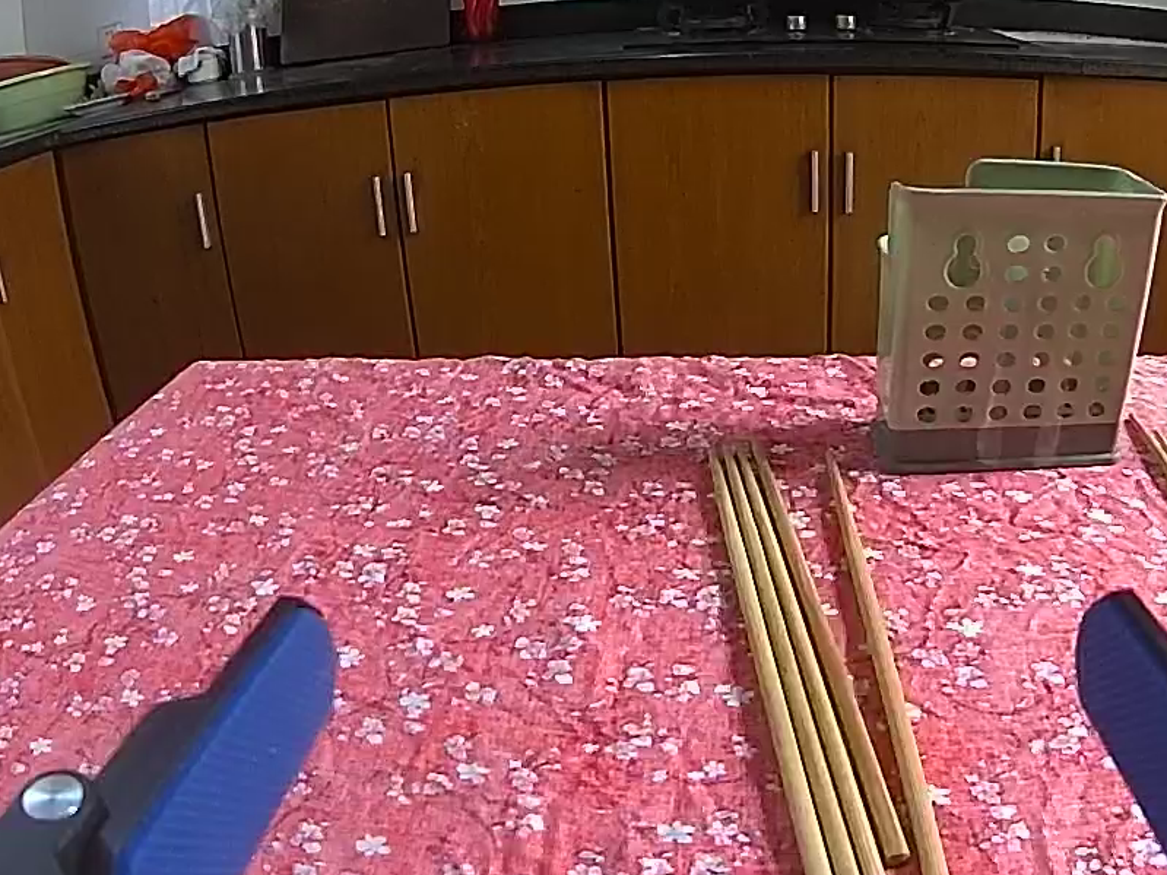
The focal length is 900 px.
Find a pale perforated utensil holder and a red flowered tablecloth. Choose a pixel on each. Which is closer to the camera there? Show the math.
Pale perforated utensil holder: at (1014, 311), depth ≈ 40.7 cm
Red flowered tablecloth: at (452, 574), depth ≈ 36.7 cm
Depths: 36.7 < 40.7
Closer to the camera: red flowered tablecloth
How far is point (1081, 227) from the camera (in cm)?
38.7
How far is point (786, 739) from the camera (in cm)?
27.3
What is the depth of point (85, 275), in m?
1.56
